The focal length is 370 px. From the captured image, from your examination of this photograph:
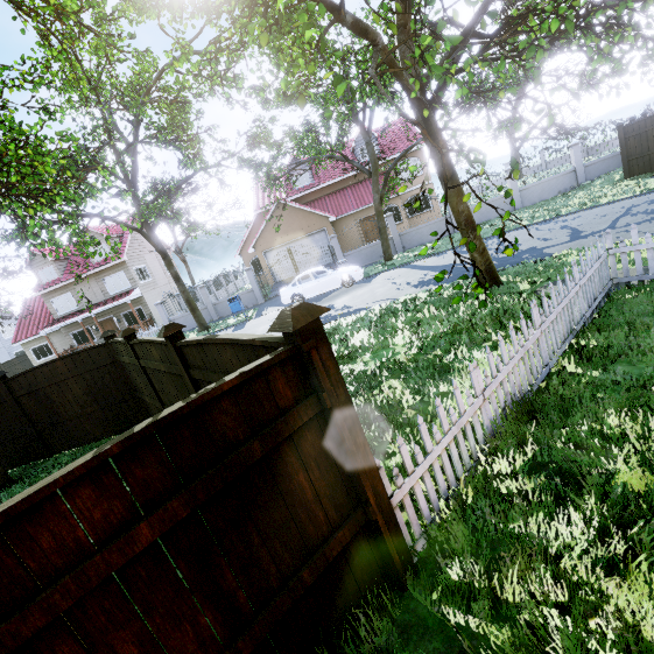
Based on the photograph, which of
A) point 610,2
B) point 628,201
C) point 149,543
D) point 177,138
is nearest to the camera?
point 149,543

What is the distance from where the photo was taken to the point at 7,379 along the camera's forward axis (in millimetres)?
9365

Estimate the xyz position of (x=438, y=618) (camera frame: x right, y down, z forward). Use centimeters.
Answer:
(85, 223, 281)

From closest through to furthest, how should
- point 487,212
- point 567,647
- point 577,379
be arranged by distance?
point 567,647
point 577,379
point 487,212

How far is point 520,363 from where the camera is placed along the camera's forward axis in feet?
15.6

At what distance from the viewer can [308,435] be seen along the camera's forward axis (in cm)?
262

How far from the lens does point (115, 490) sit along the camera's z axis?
1852 millimetres

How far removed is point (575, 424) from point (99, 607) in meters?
4.48

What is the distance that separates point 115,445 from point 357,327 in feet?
30.8

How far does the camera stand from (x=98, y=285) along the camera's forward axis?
2966 centimetres

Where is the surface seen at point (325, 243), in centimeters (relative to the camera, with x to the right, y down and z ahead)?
(-10, -626, 2808)

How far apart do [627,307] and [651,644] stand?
5.48 metres

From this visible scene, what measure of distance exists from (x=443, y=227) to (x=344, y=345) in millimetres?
16246

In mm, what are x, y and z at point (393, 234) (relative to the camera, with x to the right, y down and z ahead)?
(4133, -5724, 23454)

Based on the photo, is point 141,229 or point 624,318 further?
point 141,229

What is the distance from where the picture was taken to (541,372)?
5.15 meters

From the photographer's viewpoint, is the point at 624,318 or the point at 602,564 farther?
the point at 624,318

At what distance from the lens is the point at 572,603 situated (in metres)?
2.53

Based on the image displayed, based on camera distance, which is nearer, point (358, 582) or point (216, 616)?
point (216, 616)

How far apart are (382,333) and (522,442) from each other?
5.40 metres

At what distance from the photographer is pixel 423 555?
3351 mm

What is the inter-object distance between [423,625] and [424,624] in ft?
0.04

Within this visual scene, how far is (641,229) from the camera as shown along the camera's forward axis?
10888mm
